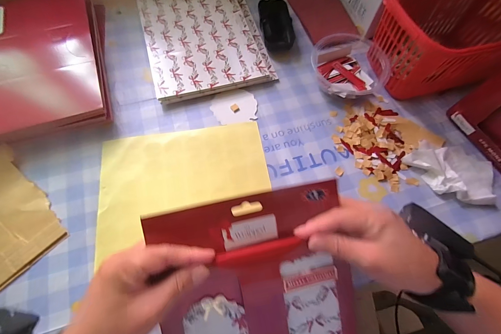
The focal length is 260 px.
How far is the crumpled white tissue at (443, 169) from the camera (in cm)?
34.7
